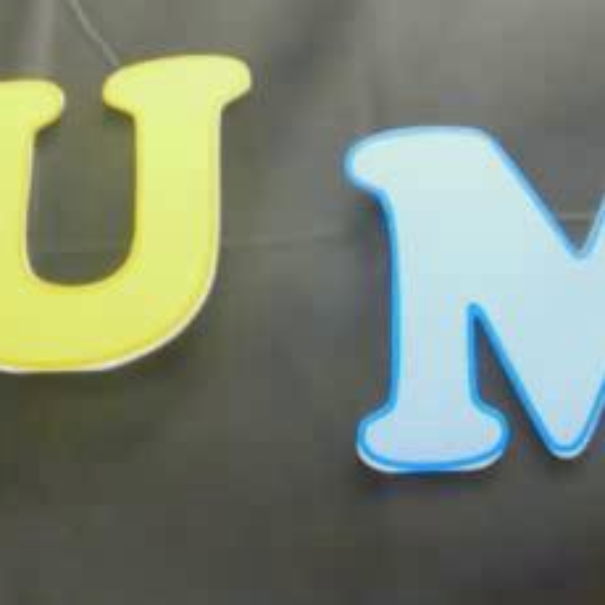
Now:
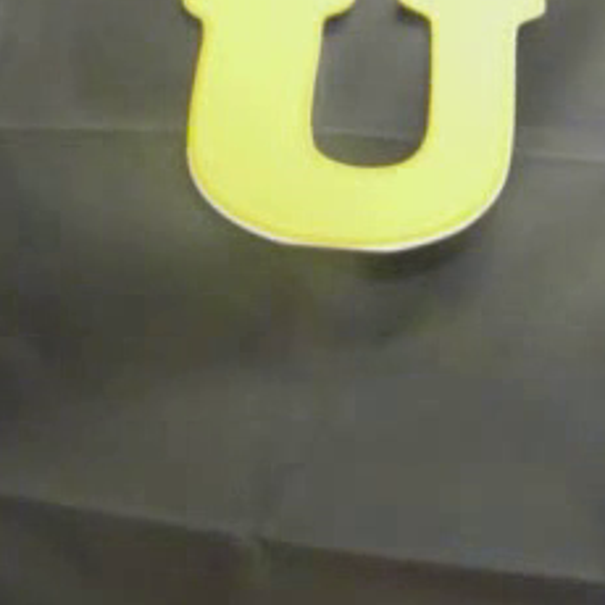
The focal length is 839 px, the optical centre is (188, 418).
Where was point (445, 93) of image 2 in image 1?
[151, 193]
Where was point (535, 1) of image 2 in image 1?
[239, 77]
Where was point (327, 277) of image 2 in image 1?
[72, 391]
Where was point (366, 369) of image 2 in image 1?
[98, 484]
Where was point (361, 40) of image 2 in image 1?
[72, 148]
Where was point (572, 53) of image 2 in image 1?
[289, 123]
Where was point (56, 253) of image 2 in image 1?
out of view
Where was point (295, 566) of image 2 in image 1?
out of view
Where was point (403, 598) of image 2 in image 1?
out of view
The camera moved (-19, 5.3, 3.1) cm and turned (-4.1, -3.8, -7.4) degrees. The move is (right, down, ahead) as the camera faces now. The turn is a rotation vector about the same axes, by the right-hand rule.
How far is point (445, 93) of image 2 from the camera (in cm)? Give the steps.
In image 1: (151, 193)
Lens distortion: too large to triangulate
Depth ≈ 70.9 cm
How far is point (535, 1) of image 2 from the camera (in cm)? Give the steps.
In image 1: (239, 77)
Lens distortion: too large to triangulate
Depth ≈ 68.2 cm
